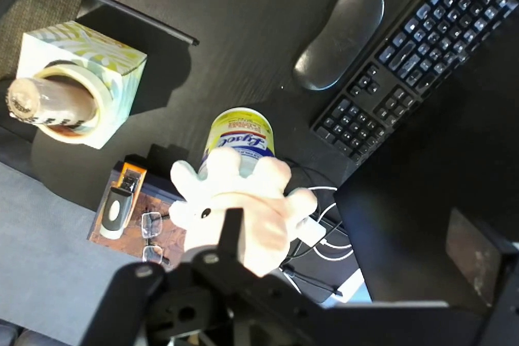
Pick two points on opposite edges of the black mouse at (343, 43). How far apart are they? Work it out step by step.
Real span ~ 6.3 cm
Opposite edges: (322, 29), (359, 54)
Span in pixels = sqrt((359 - 322)**2 + (54 - 29)**2) = 45 px
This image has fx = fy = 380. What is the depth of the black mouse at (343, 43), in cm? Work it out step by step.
Depth = focal length * real span / span in pixels = 380 * 6.3 / 45 = 53.2 cm
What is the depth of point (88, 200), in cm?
69.5
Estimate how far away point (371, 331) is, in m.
0.082
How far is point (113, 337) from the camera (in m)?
0.083
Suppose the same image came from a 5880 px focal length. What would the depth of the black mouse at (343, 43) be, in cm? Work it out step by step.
Depth = focal length * real span / span in pixels = 5880 * 6.3 / 45 = 823.2 cm
